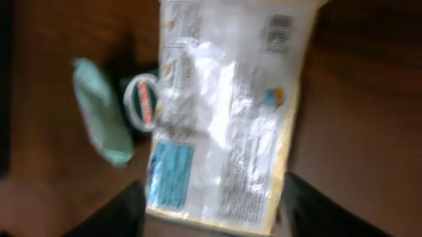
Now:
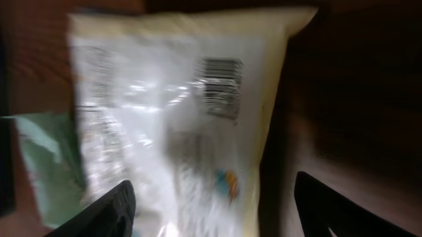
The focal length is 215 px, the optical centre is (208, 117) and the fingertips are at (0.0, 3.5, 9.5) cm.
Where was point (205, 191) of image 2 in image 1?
[255, 106]
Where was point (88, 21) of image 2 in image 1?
out of view
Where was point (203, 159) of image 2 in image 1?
[257, 83]
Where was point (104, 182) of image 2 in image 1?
[175, 104]
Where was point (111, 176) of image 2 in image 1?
[181, 99]
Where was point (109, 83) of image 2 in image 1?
[196, 28]
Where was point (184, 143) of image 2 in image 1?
[245, 71]
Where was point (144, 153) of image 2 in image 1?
[213, 79]
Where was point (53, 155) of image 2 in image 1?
[103, 100]
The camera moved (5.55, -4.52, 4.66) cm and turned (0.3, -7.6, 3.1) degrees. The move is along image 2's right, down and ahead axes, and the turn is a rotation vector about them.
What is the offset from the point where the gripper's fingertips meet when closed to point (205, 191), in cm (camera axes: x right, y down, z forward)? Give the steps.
Match in image 1: (255, 106)
Lens distortion: small
With the camera's turn undone = (255, 106) rotated by (-0.3, 7.6, -3.1) degrees = (285, 103)
Parallax in y = 103 - 191 = -88 px
Pixels from centre = 103 - 117 = -14 px
Depth = (focal length · move down - pixels from centre · move ahead) / parallax = (215 · (-4.52) - (-14) · 4.66) / (-88) = (-971.8 - (-65.24)) / (-88) = -906.56 / (-88) = 10.3 cm
Right of the camera = (x - centre x) · depth / focal length = (205 - 208) · 10.3 / 215 = -0.1 cm
Down from the camera = (y - centre y) · depth / focal length = (191 - 117) · 10.3 / 215 = 3.5 cm
Offset = (right, down, depth) - fingertips = (-0.1, 3.5, 10.3) - (0.0, 3.5, 9.5) = (-0.1, 0.0, 0.8) cm
Is that point where the fingertips would close? maybe
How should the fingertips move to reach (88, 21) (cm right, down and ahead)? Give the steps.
Match in image 1: out of view, so can't triangulate
Estimated depth ≈ 11.2 cm
Right of the camera ≈ -6.4 cm
Down from the camera ≈ -5.1 cm
Offset = (right, down, depth) - fingertips = (-6.4, -5.1, 11.2) - (0.0, 3.5, 9.5) = (-6.4, -8.6, 1.7) cm
Is that point where the fingertips would close? no
